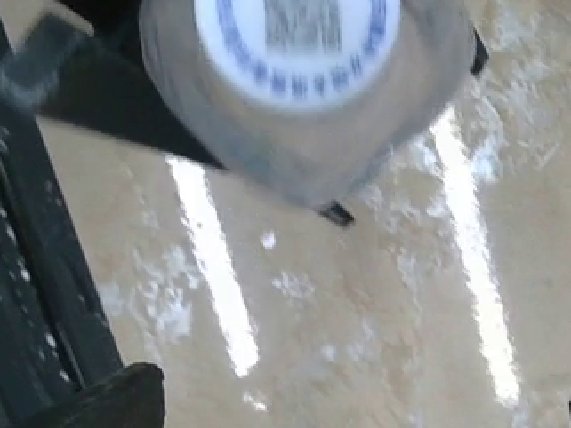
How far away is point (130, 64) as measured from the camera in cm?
16.6

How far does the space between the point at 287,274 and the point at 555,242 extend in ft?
0.53

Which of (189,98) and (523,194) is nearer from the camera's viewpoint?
(189,98)

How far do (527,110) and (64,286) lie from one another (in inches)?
11.45

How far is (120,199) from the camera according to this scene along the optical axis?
16.65 inches

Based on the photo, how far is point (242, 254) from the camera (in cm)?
42.0

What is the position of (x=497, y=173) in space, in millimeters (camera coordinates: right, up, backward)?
(123, 24, -399)

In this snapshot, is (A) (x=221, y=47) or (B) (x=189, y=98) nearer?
(A) (x=221, y=47)

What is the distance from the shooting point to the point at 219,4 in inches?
4.16

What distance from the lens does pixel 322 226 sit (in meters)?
0.41

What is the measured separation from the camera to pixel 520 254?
0.40 metres

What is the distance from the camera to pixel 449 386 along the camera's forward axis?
417mm

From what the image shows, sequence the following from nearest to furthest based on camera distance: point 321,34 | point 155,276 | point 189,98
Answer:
point 321,34 → point 189,98 → point 155,276

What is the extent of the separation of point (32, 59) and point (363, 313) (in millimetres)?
294

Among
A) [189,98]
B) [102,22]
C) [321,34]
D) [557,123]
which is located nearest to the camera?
[321,34]

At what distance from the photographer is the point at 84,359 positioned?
0.44 meters

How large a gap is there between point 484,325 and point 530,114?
5.01 inches

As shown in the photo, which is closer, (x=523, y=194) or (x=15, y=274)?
(x=523, y=194)

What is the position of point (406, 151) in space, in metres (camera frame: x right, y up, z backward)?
(0.070, 0.035, -0.402)

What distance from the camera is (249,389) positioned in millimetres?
430

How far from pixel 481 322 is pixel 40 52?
1.054ft

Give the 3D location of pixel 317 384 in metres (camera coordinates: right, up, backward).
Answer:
(0.020, -0.105, -0.425)

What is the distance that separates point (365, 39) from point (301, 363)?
0.34 metres
